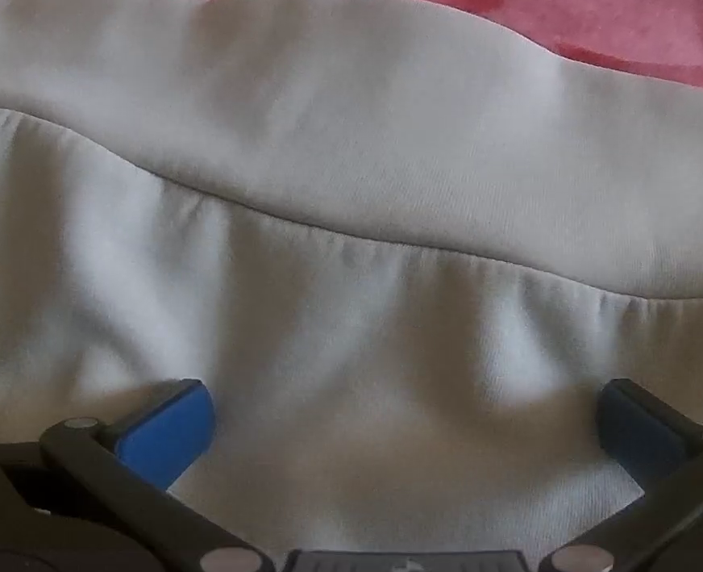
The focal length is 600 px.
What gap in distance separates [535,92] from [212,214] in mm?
100

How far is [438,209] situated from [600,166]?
0.163 feet

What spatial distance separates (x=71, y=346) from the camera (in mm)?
140

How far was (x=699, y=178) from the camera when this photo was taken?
0.152 metres

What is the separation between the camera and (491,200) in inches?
5.82

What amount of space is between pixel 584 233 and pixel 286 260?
2.91 inches

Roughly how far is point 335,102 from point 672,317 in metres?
0.107

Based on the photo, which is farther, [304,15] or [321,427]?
[304,15]

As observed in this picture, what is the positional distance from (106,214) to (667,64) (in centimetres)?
24.4

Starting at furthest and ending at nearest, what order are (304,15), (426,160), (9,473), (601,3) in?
1. (601,3)
2. (304,15)
3. (426,160)
4. (9,473)

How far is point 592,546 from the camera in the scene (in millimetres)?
60

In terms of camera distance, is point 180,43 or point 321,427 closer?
point 321,427

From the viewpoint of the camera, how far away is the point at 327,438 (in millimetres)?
129

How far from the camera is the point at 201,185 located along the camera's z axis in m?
0.156

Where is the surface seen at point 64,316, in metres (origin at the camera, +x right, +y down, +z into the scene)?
(-0.073, 0.009, 0.142)

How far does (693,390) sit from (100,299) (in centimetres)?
14.6

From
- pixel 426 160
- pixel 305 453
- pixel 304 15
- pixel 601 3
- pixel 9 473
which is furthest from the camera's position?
pixel 601 3

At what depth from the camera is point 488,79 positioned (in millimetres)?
167

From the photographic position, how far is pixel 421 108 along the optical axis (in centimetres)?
16.2

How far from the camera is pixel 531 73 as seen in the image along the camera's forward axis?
17.0 cm

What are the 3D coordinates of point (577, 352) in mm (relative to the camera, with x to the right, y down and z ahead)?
(51, 16, 129)

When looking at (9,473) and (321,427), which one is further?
(321,427)

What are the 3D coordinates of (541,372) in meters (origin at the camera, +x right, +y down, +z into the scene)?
(0.042, 0.020, 0.129)
